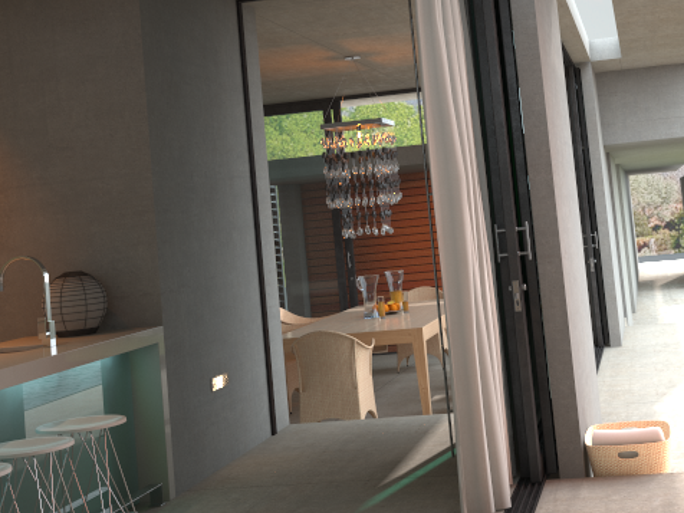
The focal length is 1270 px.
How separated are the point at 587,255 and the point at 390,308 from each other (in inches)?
135

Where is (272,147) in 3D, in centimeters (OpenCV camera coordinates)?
(-89, -139, 1618)

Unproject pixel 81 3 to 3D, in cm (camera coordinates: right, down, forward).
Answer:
(-145, -140, 701)

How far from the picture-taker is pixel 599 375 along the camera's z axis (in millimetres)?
12305

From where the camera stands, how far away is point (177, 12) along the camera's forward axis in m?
7.50

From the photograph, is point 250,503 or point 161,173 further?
point 161,173

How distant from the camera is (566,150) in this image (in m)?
7.90

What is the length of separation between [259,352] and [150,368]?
5.66 ft

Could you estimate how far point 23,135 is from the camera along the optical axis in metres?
7.12

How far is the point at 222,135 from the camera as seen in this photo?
26.7 feet

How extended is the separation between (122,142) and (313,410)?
140 inches

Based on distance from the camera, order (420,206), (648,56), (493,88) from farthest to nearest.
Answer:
1. (420,206)
2. (648,56)
3. (493,88)

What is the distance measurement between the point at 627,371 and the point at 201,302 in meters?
6.07

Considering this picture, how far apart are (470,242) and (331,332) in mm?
3948

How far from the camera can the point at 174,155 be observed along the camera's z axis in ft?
24.0

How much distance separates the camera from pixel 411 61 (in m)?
12.9

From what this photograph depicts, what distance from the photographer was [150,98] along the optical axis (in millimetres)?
7001

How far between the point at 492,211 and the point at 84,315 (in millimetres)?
2190

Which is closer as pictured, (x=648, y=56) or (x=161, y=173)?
(x=161, y=173)

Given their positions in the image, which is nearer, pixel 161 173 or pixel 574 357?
pixel 574 357

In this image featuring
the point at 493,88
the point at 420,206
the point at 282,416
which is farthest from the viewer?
the point at 420,206

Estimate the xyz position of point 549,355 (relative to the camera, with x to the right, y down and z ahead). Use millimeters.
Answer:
(1052, 496, 6499)

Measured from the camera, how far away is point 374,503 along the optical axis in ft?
20.8
